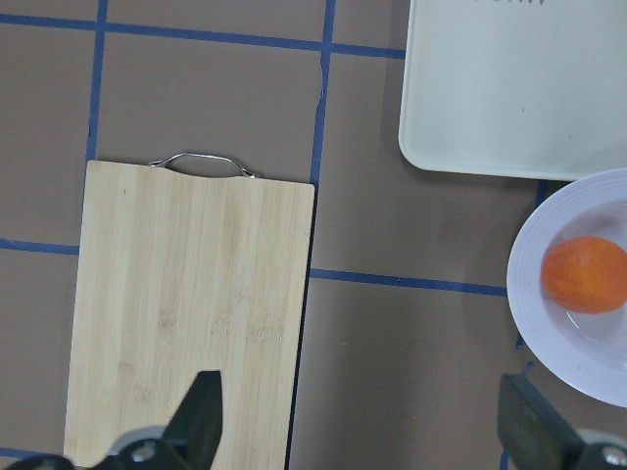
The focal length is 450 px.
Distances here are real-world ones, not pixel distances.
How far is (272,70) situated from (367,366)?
13.01 inches

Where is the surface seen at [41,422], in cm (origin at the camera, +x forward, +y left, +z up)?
(50.1, 30.4, -20.6)

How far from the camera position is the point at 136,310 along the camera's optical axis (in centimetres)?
47.8

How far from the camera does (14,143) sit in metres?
0.485

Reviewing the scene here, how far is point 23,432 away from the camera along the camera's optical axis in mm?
502

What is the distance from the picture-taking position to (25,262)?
49.2cm

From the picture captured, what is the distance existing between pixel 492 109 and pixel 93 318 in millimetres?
472

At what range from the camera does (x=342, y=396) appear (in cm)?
49.2

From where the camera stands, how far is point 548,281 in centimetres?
45.3

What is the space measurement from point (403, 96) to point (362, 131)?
0.177ft

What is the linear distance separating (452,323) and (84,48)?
48.8cm

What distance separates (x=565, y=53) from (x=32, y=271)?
61.0 cm

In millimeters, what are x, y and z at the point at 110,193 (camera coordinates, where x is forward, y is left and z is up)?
(473, 214, 45)

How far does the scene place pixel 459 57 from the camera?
18.52 inches

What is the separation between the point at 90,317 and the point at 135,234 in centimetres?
10.1

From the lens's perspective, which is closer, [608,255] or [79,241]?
[608,255]

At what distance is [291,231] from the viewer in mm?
474

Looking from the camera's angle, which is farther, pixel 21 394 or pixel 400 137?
pixel 21 394

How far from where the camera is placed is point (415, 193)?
0.480 meters

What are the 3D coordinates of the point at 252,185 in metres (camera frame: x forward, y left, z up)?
(0.473, 0.066, 0.054)

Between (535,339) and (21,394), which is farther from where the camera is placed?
(21,394)
